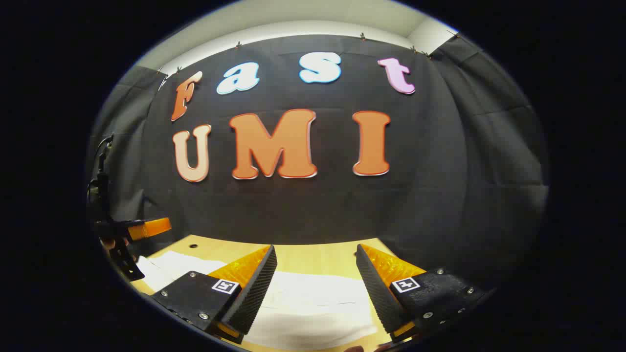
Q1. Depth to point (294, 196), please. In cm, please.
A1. The depth is 65.9 centimetres.

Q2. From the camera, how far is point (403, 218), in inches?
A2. Point (403, 218) sits about 28.5 inches away.

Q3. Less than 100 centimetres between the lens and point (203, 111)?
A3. Yes.

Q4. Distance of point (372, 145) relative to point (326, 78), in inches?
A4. I get 14.8 inches.

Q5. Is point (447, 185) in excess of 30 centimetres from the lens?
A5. Yes.

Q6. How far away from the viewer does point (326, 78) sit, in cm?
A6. The camera is 50.9 centimetres from point (326, 78).

